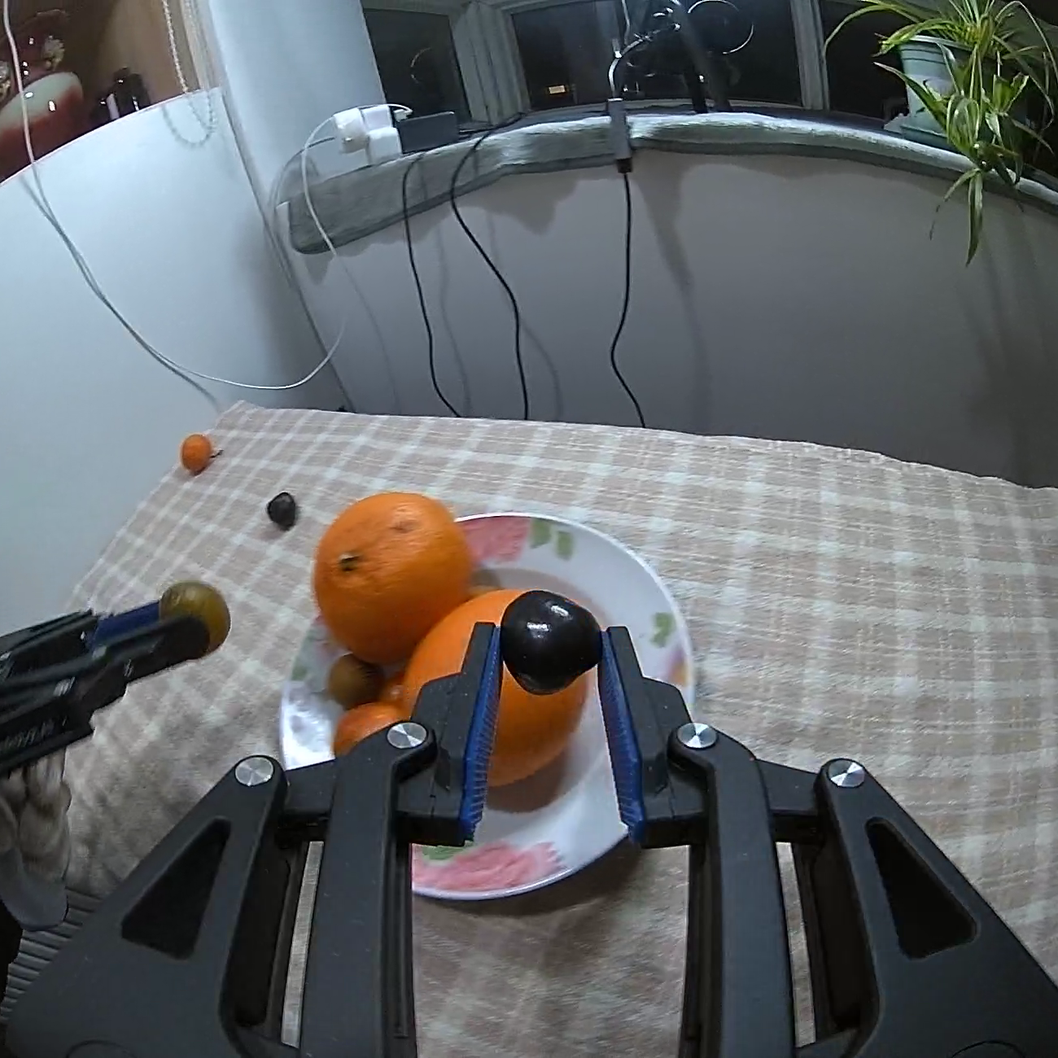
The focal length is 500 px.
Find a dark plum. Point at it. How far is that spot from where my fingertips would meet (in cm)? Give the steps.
Where the fingertips would meet: at (549, 653), depth ≈ 12.9 cm
Dark plum: at (548, 641), depth ≈ 11.2 cm
Forward = object depth - fingertip depth = 11.2 - 12.9 = -1.7 cm
Right of the fingertips ≈ 0.0 cm
Down from the fingertips ≈ -0.8 cm
Distance = √(forward² + right² + down²) = √((-1.7)² + 0.0² + (-0.8)²) = 1.9 cm
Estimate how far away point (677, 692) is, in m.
0.093
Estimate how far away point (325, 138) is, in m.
0.476
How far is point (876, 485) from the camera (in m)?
0.261
